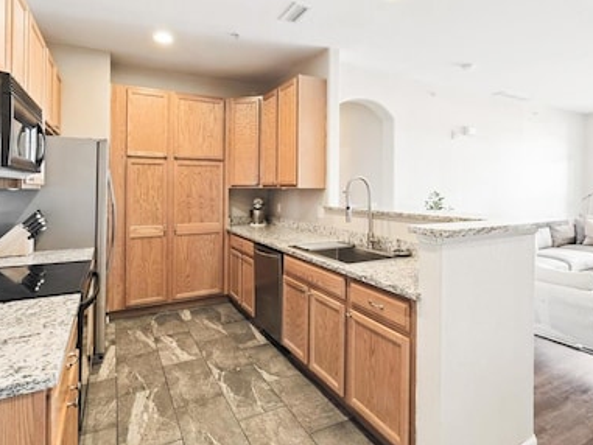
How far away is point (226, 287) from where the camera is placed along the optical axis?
14.6ft

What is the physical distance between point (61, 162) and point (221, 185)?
176 centimetres

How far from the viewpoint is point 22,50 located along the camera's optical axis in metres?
2.23

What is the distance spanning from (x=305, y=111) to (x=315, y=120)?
0.14 metres

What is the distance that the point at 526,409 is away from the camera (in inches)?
76.4

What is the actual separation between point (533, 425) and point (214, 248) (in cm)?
336

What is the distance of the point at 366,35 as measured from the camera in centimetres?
356

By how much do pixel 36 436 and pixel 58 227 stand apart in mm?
2267

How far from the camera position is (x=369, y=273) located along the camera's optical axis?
2.06 meters

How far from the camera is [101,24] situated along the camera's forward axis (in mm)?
3365

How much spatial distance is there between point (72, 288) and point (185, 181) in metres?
2.55

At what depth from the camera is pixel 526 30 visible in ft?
11.3

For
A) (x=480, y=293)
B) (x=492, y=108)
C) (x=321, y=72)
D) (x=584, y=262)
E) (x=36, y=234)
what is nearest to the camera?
(x=480, y=293)

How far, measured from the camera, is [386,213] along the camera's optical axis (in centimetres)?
284

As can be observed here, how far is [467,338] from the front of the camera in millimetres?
1693

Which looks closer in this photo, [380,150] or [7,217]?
[7,217]

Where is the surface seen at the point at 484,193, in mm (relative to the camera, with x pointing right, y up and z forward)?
(2913, 438, 5881)

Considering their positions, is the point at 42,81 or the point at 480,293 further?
the point at 42,81

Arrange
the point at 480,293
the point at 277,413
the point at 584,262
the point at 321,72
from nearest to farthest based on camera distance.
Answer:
the point at 480,293 → the point at 277,413 → the point at 321,72 → the point at 584,262

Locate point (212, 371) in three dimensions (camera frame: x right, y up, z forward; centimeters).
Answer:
(-61, -110, 288)

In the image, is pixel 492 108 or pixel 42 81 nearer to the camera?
pixel 42 81

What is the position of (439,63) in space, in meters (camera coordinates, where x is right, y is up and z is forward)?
(1.63, 1.80, 4.37)

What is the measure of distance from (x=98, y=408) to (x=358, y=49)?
3732 millimetres
